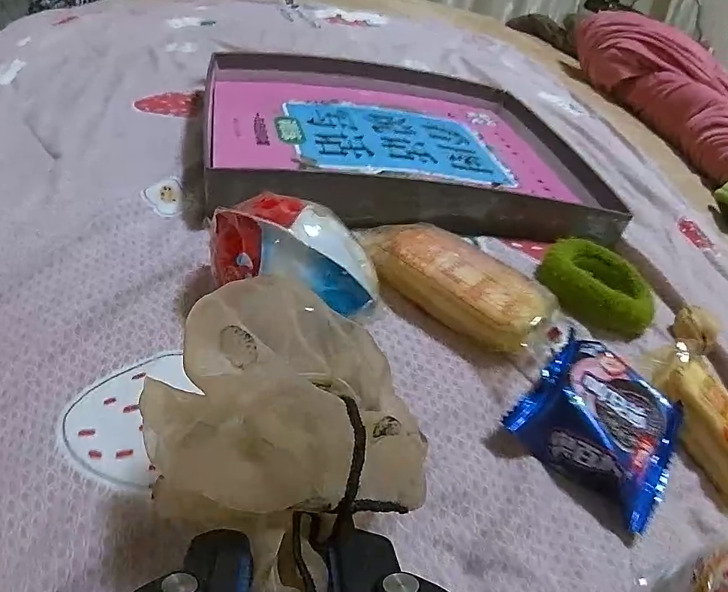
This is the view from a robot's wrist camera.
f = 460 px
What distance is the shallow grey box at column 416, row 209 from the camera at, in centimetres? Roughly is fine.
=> Approx. 28cm
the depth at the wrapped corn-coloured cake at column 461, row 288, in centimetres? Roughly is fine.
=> Approx. 21cm
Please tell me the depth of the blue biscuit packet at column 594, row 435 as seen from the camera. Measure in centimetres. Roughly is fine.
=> Approx. 15cm
